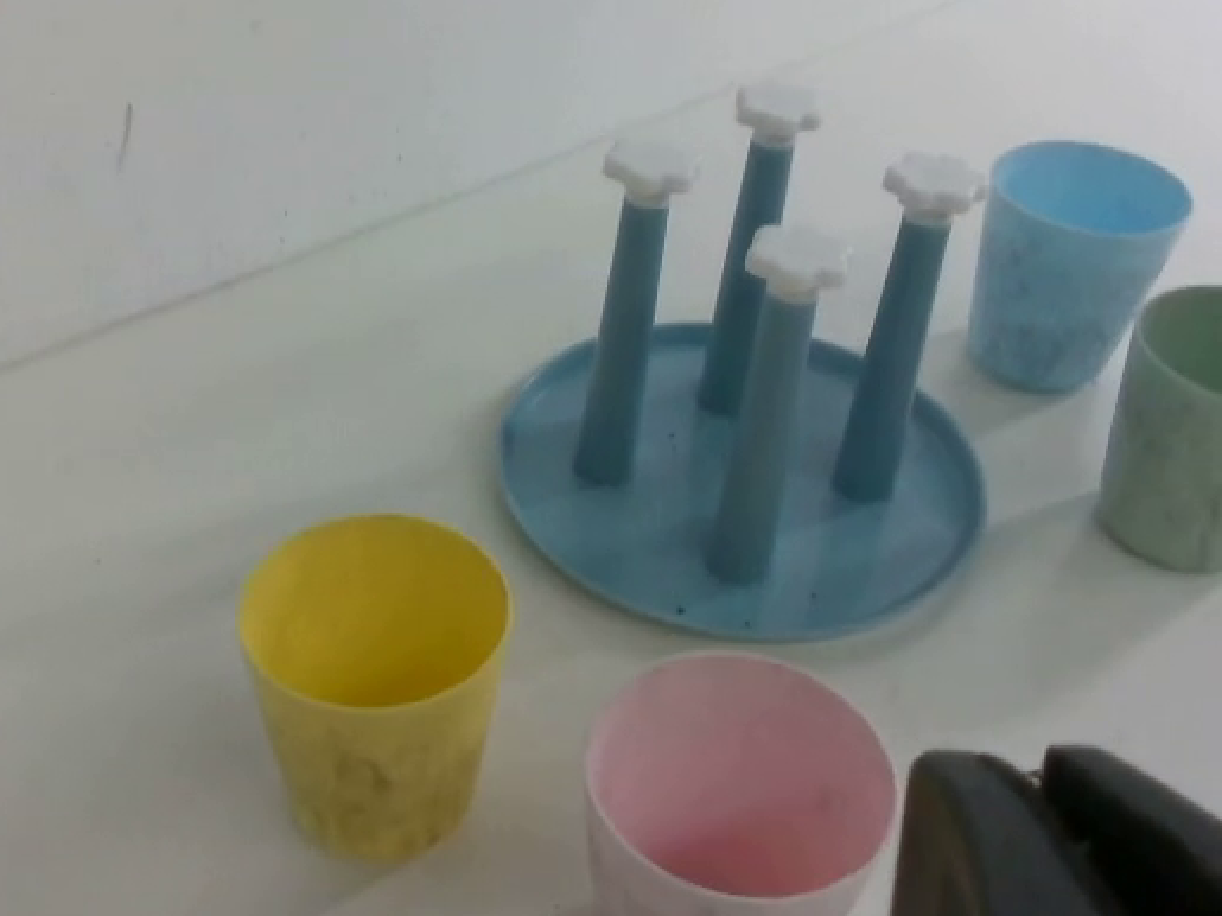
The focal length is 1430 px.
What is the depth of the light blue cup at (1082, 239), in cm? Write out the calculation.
Physical span: about 10.6 cm
Opposite edges: (1057, 393), (1099, 145)
Span in pixels = sqrt((1099 - 1057)^2 + (393 - 145)^2) = 252 px
Distance = focal length * physical span / span in pixels = 1430 * 10.6 / 252 = 60.2 cm
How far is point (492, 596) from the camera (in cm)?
41.7
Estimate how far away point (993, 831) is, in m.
0.10
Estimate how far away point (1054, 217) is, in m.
0.62
